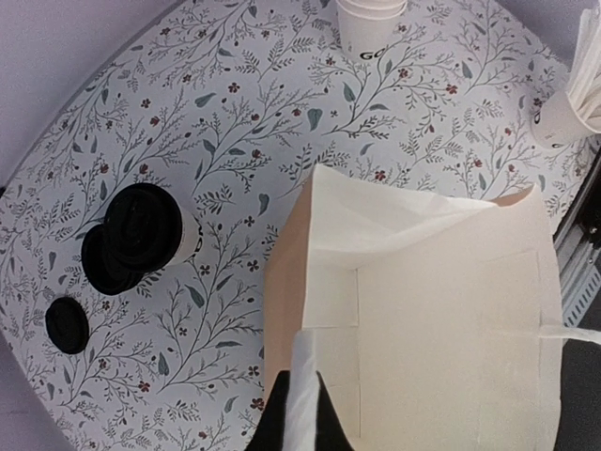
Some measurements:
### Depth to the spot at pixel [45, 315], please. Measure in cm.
Approximately 37.2 cm.

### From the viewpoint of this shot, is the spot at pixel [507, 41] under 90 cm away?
Yes.

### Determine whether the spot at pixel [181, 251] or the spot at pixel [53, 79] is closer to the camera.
The spot at pixel [181, 251].

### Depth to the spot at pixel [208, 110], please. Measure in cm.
Approximately 41.9 cm.

